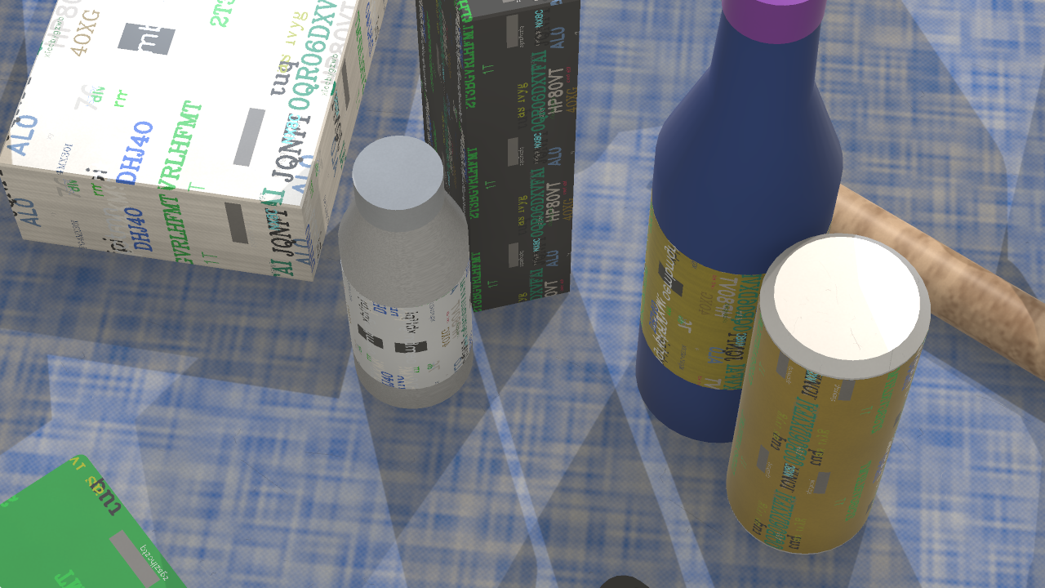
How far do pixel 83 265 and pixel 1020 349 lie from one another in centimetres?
35.7

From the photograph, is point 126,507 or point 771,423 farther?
point 126,507

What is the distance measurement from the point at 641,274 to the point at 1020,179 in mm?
159

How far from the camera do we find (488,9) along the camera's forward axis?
0.656m

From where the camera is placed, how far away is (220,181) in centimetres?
77.1

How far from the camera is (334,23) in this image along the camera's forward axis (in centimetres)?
81.1

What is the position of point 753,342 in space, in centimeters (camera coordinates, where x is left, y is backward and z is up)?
(-7.4, -66.7, -1.5)

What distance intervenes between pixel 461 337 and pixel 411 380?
0.98 inches

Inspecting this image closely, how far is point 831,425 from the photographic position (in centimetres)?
66.2

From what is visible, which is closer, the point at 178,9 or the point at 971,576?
the point at 971,576

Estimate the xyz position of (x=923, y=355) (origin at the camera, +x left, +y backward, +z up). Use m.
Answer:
(-0.151, -0.792, -0.023)

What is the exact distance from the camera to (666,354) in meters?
0.735

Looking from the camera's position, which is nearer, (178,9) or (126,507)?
(126,507)

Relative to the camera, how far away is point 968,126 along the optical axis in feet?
2.783

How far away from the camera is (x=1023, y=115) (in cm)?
85.1

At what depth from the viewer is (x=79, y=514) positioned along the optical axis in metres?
0.755

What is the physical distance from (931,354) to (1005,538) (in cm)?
7.8

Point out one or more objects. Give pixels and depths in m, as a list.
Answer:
- bottle (406, 276): 0.705 m
